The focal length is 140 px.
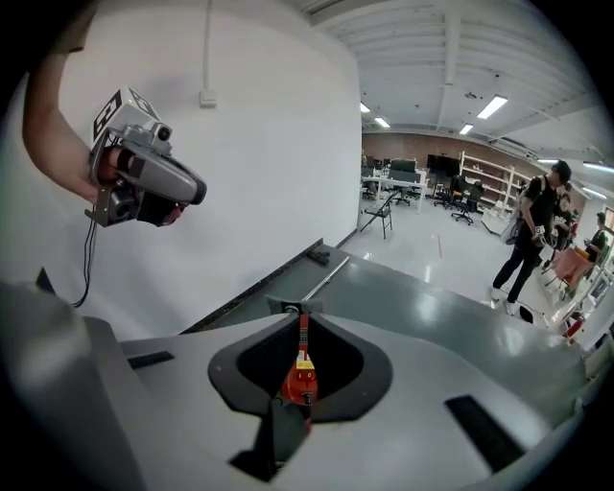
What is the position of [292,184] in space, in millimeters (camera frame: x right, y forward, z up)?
(-119, 1118, 474)

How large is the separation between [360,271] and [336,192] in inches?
37.60

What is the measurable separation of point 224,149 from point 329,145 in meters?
1.05

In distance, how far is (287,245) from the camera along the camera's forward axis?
129.7 cm

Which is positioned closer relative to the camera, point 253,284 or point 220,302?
point 220,302

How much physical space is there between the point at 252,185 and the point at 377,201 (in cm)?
376.7

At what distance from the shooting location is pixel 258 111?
0.70 metres

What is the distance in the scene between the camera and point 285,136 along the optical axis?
916 millimetres

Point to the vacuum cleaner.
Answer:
(299,379)

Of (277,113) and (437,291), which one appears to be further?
(437,291)

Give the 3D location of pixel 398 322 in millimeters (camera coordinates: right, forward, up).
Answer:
(617, 807, -536)

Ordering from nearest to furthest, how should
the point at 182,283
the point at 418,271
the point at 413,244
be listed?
the point at 182,283, the point at 418,271, the point at 413,244

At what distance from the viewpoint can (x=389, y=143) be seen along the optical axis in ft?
14.26

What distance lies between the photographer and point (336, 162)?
1.47 m

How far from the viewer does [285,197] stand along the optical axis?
3.635 feet

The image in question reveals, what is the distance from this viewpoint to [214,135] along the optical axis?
0.59 m

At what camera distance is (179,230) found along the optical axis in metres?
0.62

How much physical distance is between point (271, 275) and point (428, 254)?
7.502ft
